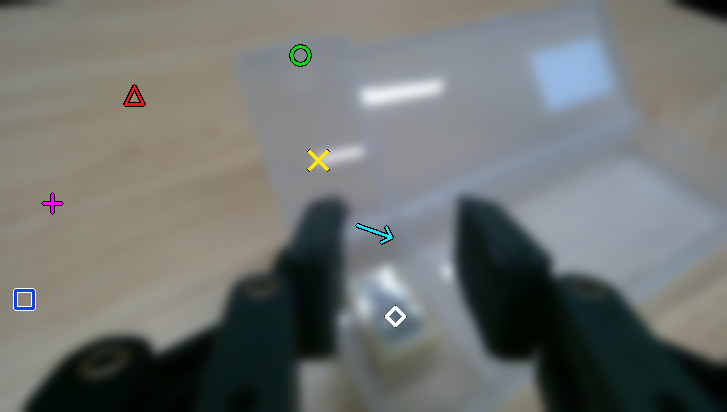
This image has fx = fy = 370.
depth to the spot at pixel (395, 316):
12.7 centimetres.
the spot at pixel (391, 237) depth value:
15.2 centimetres.
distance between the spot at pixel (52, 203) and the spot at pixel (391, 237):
15.5 centimetres.
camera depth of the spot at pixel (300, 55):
13.0 centimetres.
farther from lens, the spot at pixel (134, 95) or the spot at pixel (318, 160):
The spot at pixel (134, 95).
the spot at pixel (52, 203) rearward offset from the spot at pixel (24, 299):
3.1 centimetres.
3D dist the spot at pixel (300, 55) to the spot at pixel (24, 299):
13.6 centimetres.
